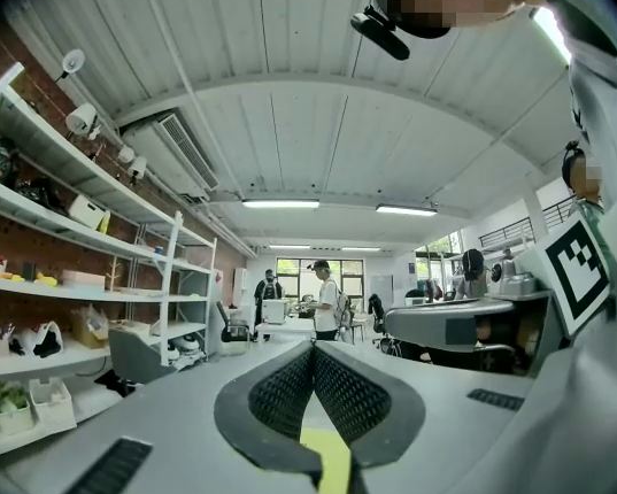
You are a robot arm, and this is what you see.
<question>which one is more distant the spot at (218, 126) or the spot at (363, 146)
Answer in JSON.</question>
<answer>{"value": "spot at (363, 146)"}</answer>
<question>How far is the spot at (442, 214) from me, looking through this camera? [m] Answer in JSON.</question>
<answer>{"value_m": 3.33}</answer>
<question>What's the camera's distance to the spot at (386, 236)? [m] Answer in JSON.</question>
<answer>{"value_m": 5.22}</answer>
